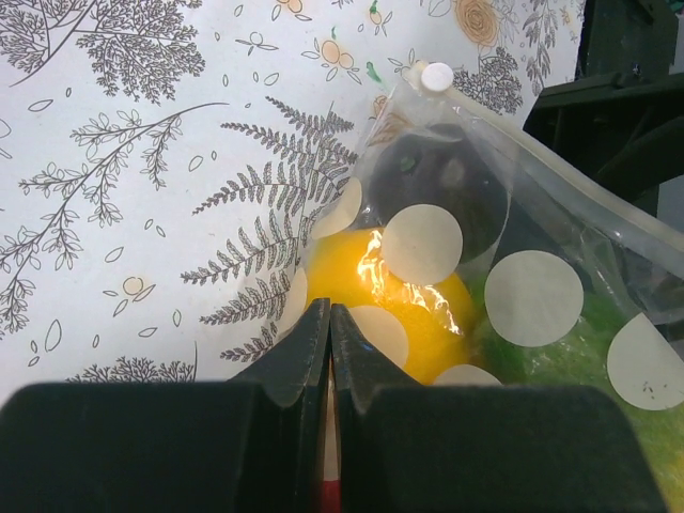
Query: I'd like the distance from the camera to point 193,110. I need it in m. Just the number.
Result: 0.186
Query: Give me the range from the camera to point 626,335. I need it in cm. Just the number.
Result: 12.8
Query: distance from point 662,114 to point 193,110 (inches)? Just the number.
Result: 6.9
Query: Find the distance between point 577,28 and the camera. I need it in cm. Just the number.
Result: 34.5
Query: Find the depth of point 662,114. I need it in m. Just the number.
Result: 0.131
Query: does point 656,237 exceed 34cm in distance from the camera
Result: no
